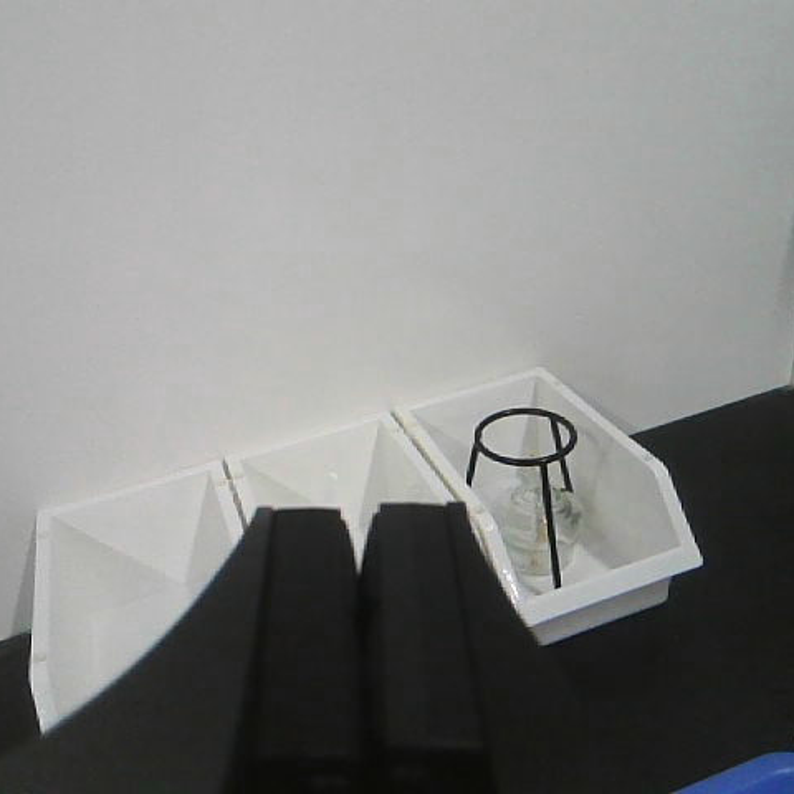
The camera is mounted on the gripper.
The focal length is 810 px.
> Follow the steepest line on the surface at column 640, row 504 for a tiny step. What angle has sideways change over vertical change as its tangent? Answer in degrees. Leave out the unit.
5
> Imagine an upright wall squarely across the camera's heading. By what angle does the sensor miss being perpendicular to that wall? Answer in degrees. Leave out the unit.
60
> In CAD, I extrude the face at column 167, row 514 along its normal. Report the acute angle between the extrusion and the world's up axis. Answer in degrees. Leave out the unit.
88
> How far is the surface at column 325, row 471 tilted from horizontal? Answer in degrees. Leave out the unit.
86
